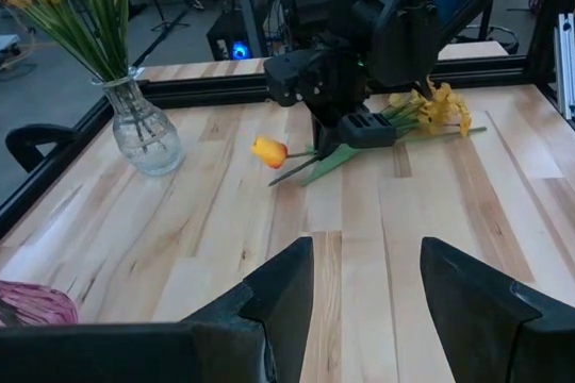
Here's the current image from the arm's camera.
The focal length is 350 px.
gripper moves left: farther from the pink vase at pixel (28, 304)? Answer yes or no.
no

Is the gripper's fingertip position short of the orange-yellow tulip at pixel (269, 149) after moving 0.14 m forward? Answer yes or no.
yes

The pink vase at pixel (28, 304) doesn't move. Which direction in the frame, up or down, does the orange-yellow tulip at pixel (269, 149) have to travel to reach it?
down

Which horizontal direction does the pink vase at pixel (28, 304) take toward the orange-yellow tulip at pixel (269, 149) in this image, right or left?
right

